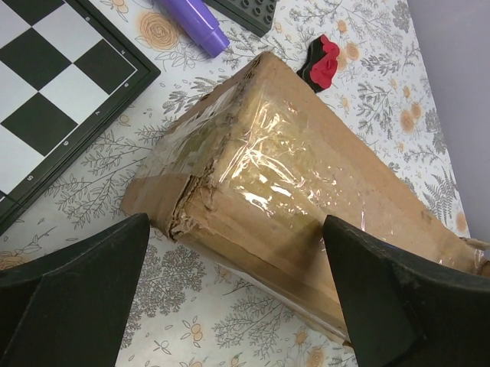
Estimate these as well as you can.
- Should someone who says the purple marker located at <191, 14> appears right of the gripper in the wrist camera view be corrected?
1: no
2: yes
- 2
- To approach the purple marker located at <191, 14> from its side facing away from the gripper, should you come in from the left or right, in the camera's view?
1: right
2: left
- 2
